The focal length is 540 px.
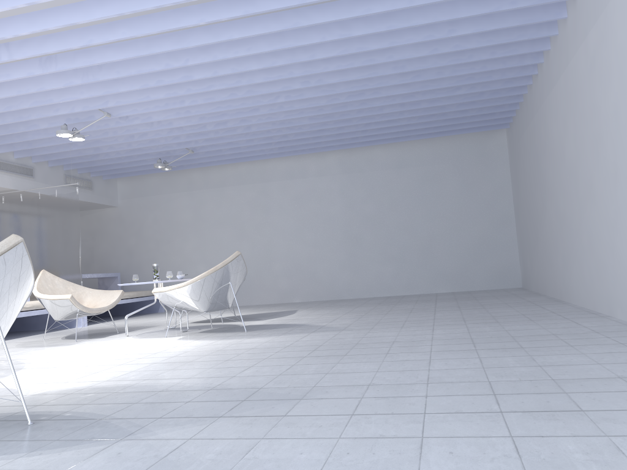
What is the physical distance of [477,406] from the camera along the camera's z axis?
1900 mm

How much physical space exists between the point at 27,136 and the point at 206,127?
224 cm

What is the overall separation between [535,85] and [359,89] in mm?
1981

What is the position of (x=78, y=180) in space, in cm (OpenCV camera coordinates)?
(-395, -92, 911)

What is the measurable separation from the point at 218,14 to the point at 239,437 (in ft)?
10.9

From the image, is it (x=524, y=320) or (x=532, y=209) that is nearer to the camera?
(x=524, y=320)

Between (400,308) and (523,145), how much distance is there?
9.34ft

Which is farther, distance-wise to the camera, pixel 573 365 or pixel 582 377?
pixel 573 365

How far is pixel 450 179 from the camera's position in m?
8.86

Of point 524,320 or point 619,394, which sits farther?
point 524,320

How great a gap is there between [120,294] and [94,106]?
6.80 ft

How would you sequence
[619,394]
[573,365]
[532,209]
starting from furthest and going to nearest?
[532,209]
[573,365]
[619,394]

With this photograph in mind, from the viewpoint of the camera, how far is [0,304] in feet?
7.32

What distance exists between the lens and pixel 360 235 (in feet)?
30.0

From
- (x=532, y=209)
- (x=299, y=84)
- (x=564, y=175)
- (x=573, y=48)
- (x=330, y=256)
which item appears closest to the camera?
(x=573, y=48)

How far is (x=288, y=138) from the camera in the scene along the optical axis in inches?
313

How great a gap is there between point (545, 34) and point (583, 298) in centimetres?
239

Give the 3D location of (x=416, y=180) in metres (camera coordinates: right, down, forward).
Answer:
(1.70, -0.91, 8.99)

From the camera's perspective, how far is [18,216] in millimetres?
7683

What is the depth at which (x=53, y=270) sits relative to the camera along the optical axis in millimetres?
7541

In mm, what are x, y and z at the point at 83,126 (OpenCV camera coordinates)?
(-2850, -1339, 6730)

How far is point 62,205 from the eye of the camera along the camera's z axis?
754 centimetres

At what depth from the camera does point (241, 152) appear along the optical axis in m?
8.50
